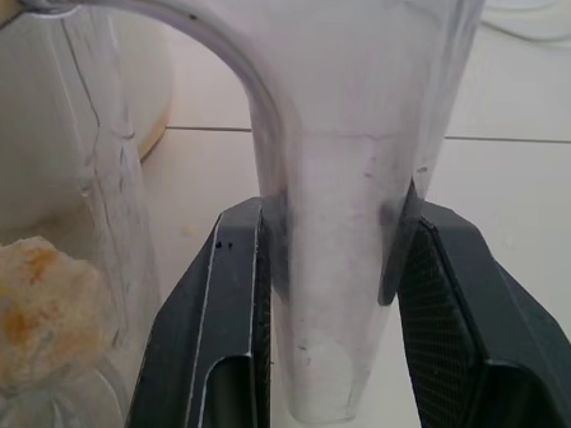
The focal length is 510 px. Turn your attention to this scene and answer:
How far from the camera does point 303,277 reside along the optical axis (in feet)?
0.28

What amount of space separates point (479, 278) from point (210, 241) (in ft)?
0.12

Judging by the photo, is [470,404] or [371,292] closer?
[470,404]

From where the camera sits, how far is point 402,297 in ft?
0.29

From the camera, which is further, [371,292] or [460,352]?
[371,292]

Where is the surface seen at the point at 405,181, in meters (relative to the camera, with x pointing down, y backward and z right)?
(-0.005, -0.076, 0.018)

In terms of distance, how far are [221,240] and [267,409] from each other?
2.4 centimetres

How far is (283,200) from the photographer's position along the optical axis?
0.250 ft

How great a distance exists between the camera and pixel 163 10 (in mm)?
62

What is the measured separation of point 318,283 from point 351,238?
0.035ft

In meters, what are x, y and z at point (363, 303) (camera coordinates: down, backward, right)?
(0.015, -0.090, 0.013)

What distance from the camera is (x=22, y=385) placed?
99 mm

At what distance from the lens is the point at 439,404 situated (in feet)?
0.23

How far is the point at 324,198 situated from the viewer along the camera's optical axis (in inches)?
2.90

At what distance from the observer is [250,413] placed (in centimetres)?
6.3

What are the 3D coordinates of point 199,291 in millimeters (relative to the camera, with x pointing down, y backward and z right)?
(10, -67, -11)

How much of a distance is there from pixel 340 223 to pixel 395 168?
1.1 centimetres

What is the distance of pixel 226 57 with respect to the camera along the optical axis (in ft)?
0.22

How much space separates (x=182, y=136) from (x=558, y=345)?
0.735ft

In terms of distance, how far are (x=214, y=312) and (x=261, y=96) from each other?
0.096ft
